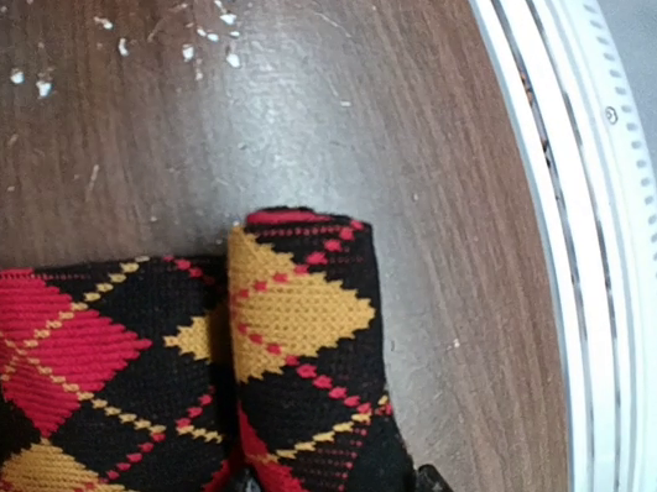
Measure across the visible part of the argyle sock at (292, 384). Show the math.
Actual size ≈ 2.9 cm
Edges: (237, 394), (383, 369)
Size in pixels = sqrt((383 - 237)^2 + (394 - 369)^2) = 148 px
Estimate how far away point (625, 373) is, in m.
0.18
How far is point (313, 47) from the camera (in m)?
0.12
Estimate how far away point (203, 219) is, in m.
0.10
